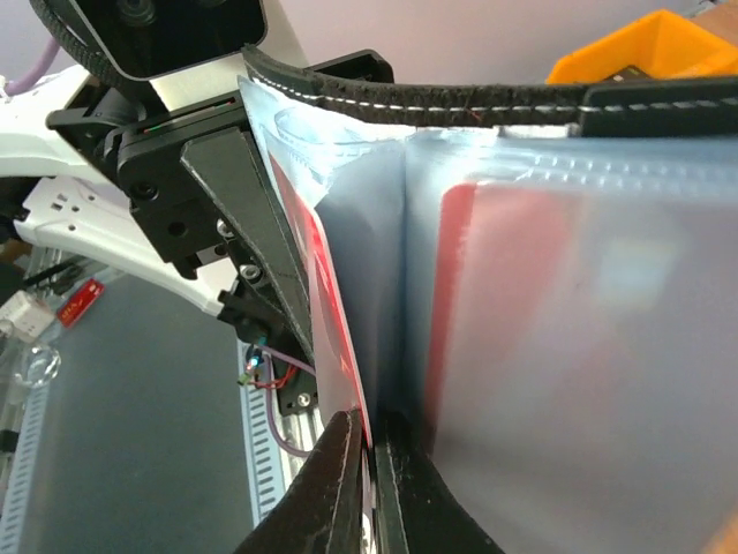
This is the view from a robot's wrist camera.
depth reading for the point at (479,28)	646 mm
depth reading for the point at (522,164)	68 mm
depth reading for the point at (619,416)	86 mm
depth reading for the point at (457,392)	95 mm
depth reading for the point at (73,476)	599 mm
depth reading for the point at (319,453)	72 mm
